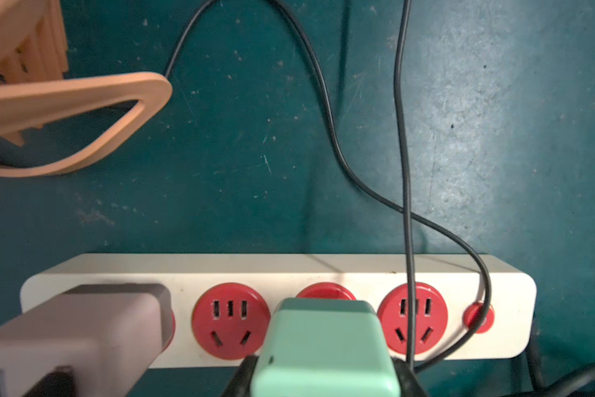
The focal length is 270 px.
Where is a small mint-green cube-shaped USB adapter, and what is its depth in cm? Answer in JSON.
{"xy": [325, 367], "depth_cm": 7.6}
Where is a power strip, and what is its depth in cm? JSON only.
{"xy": [276, 275], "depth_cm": 12.9}
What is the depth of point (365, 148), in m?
0.151
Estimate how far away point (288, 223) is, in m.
0.154
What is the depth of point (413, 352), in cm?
11.3
